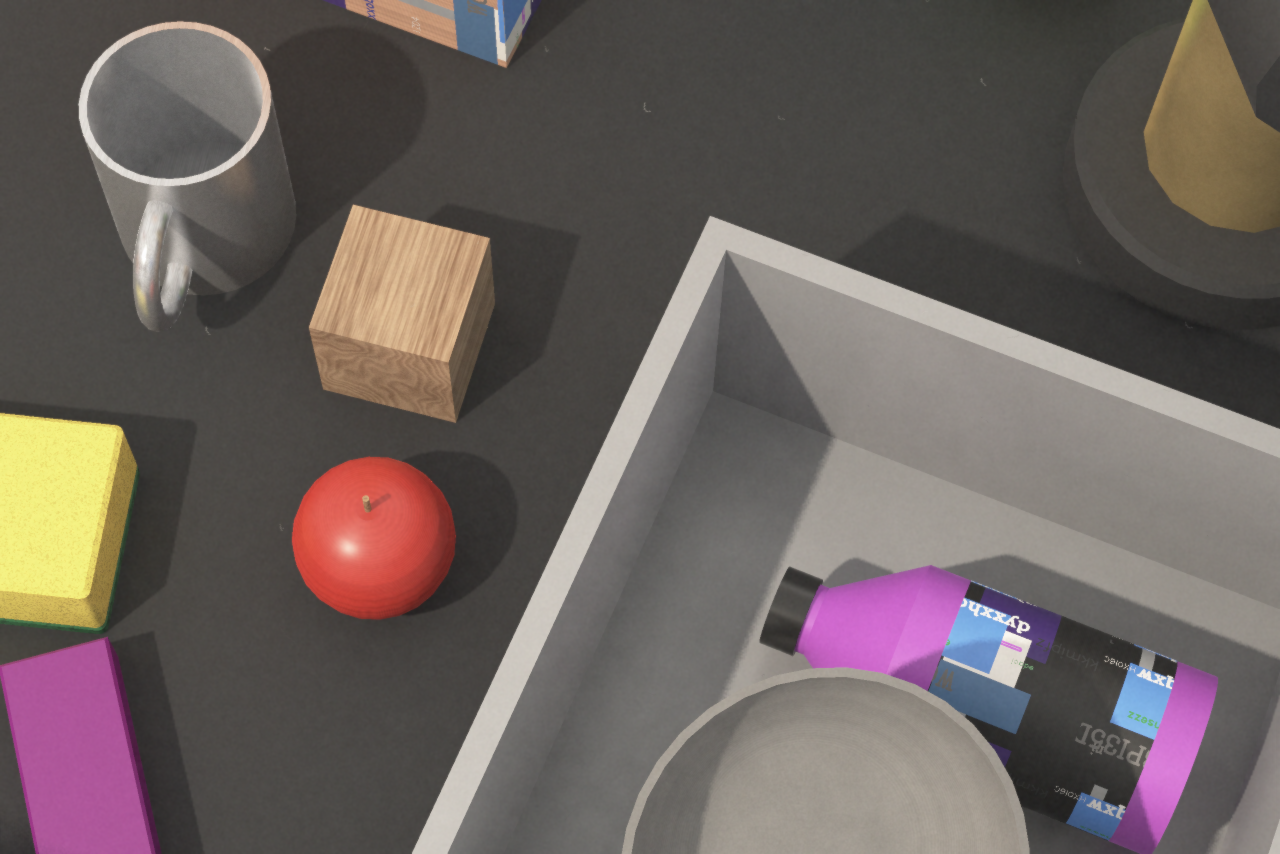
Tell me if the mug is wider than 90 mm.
No.
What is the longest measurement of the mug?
110 mm.
